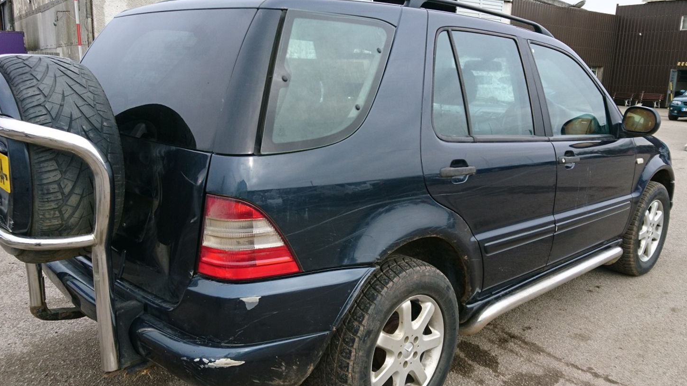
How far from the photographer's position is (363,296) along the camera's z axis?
84.2 inches

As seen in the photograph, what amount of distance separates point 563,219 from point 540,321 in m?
0.80

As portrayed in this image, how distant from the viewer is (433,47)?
2463mm

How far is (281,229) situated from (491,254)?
4.13 feet

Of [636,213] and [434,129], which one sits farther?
[636,213]

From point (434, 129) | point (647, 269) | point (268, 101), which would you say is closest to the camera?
point (268, 101)

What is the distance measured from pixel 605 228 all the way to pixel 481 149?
5.30ft

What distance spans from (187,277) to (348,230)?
599mm

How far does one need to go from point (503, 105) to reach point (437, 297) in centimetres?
113

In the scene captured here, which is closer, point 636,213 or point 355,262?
point 355,262

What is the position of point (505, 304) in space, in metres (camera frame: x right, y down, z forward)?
(0.85, 0.58, 2.78)

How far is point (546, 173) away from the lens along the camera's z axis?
116 inches

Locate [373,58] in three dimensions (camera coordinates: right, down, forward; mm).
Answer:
(125, -562, 2240)

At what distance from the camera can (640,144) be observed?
394cm

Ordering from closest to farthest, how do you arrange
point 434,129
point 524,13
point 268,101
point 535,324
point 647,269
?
point 268,101, point 434,129, point 535,324, point 647,269, point 524,13

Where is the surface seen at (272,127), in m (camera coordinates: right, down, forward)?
(-0.25, -0.23, 1.90)

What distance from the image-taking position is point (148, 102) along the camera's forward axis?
2.15m

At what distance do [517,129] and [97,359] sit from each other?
101 inches

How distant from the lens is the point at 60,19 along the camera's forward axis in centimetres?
1342

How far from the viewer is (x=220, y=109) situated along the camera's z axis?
1.89 metres

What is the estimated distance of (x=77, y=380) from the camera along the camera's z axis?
269 centimetres

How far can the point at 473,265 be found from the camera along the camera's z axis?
2.58 m

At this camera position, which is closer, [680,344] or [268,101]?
[268,101]
